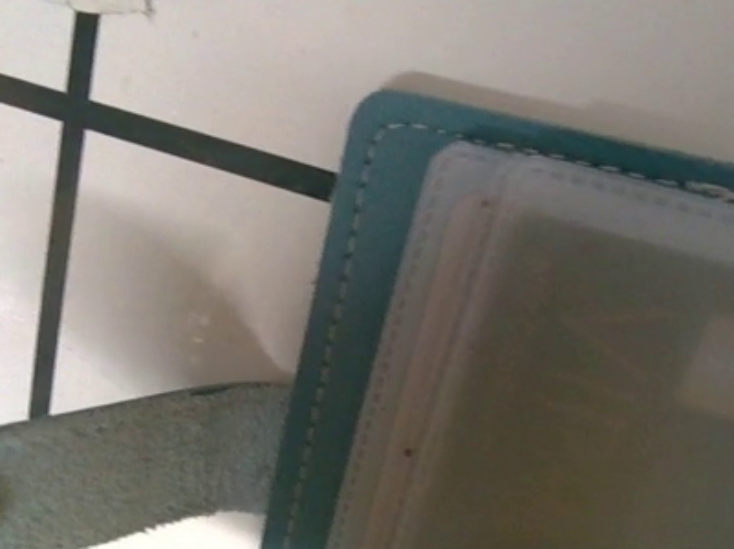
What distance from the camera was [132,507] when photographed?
92 millimetres

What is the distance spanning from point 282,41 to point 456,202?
0.032 m

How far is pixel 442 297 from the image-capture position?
0.274ft

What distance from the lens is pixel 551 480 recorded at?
0.277 ft

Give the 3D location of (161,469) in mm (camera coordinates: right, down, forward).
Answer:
(-28, 26, 94)

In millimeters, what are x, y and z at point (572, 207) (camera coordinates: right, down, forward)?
(21, -7, 78)

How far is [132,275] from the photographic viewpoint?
0.343 feet

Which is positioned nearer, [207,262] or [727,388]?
[727,388]

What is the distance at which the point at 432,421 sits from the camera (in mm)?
87

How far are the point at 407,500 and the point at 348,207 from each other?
3.7 centimetres

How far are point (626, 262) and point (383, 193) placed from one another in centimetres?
2.8

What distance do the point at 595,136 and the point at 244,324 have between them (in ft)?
0.169

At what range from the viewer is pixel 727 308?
7.6cm

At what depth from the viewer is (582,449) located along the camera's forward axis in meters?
0.083

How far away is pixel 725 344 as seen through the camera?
77mm

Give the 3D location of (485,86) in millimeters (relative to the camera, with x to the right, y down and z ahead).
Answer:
(14, -22, 89)

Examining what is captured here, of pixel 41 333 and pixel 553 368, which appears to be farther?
pixel 41 333

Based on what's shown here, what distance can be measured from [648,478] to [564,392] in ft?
0.045

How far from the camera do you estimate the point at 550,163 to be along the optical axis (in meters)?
0.078

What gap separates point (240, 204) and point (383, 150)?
0.024 metres
